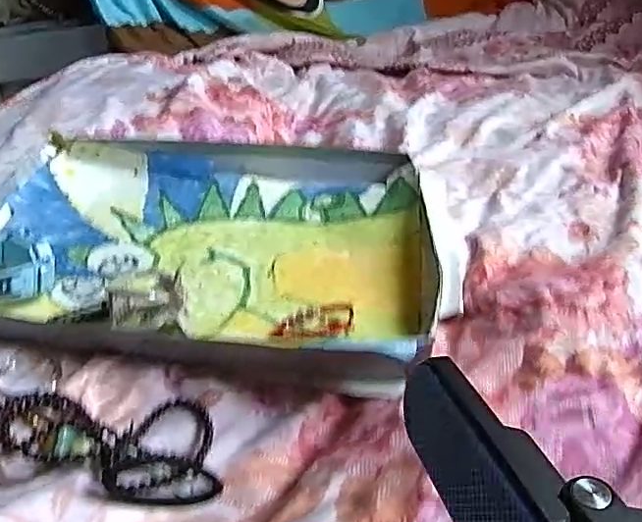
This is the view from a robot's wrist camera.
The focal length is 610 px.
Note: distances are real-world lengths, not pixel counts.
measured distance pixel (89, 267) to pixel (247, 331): 14.5 centimeters.
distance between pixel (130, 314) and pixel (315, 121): 62.2 centimeters.
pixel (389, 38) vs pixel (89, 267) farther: Pixel (389, 38).
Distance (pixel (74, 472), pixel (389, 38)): 136.1 centimeters.
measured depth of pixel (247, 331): 39.3 centimeters.
